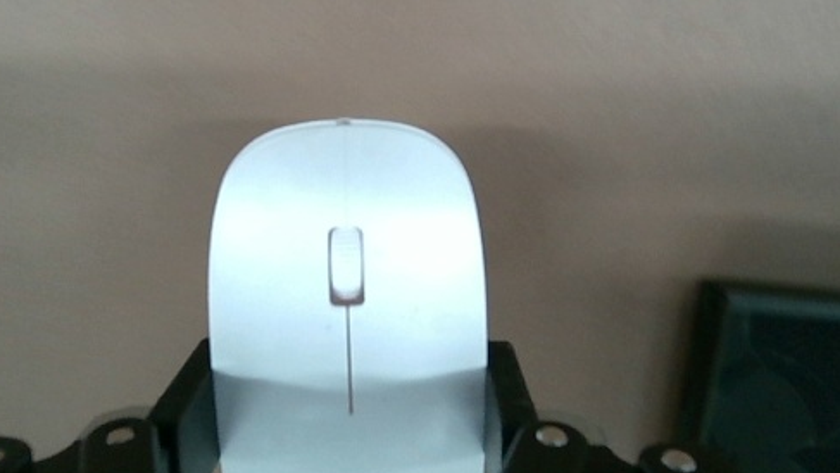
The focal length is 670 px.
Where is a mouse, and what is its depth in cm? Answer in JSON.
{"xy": [347, 292], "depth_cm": 13.7}
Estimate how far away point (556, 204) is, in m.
0.194
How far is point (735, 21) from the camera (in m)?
0.187
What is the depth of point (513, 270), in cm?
19.7
